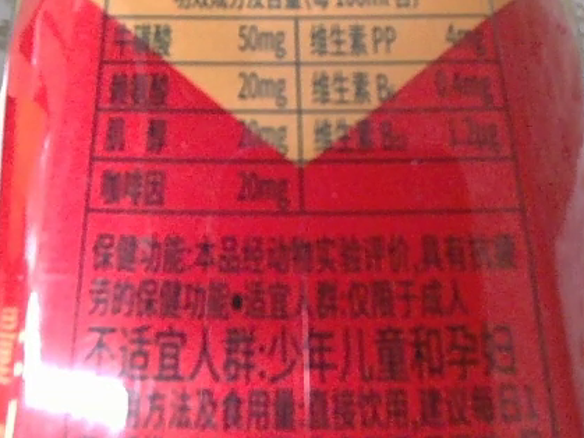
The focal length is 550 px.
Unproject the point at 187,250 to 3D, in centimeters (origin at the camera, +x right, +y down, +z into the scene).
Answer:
(-1.1, 0.3, 5.7)

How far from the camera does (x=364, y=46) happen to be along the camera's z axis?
6.1cm

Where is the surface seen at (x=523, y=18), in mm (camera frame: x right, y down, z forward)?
(27, -24, 62)

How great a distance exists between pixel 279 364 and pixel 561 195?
0.118 feet

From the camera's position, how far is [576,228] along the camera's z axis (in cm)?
6.1

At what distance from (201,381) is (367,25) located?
0.139 ft

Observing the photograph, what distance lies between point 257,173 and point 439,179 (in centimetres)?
2.0

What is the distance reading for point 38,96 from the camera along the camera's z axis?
0.200 ft

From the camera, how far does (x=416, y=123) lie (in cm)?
6.0

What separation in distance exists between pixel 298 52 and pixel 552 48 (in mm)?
31

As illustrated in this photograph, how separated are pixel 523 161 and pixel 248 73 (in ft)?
0.105

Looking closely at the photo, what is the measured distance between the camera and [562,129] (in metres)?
0.062

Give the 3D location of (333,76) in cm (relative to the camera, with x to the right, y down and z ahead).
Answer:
(0.5, -1.6, 6.0)

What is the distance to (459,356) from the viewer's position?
0.056m

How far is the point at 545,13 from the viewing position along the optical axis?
6.4 cm

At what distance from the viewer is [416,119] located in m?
0.060

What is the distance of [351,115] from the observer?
6.0 cm
